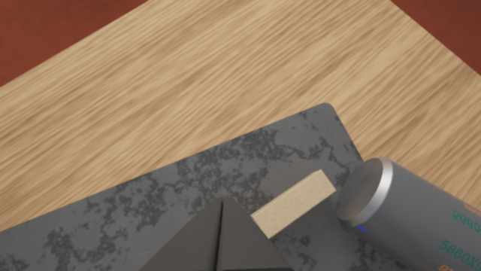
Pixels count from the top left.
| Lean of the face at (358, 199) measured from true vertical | 0 deg |
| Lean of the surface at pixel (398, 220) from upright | 65 deg |
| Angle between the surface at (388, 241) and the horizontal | 58 deg |
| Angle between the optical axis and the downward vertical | 16 deg |
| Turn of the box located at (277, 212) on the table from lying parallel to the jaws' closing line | 31 deg |
